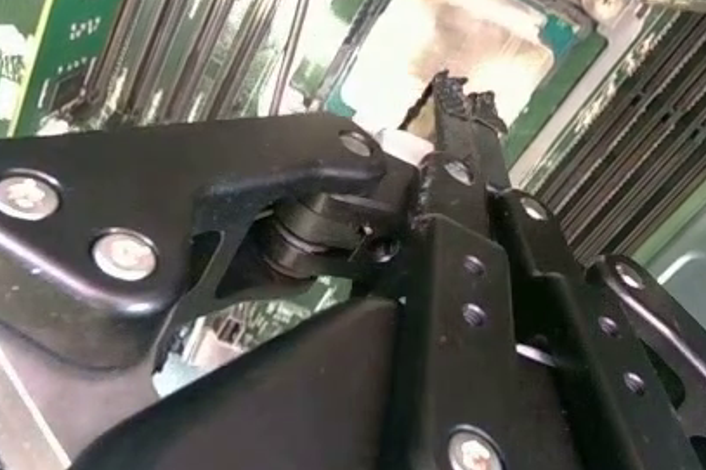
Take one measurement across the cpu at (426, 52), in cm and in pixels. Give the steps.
Actual size ≈ 4.3 cm
Edge pixels: (375, 21), (522, 110)
Apparent size = sqrt((522 - 375)^2 + (110 - 21)^2) = 172 px
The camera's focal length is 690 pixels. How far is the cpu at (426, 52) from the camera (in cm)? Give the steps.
Distance from the camera = focal length * actual size / apparent size = 690 * 4.3 / 172 = 17.2 cm
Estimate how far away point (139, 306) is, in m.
0.07
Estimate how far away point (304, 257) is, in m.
0.11
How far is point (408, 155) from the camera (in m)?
0.15
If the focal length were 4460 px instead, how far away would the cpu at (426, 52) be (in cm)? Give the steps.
Distance from the camera = focal length * actual size / apparent size = 4460 * 4.3 / 172 = 111.5 cm
